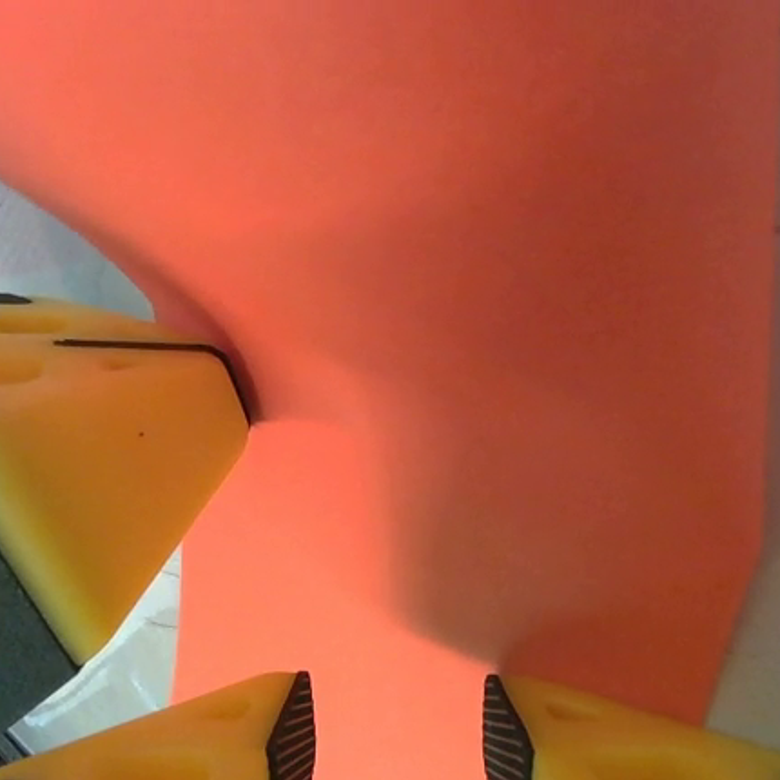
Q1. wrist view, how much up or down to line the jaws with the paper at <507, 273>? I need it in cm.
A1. 5.7 up

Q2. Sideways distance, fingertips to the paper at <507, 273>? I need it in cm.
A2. 1.0 right

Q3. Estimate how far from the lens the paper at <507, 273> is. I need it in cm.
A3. 6.8

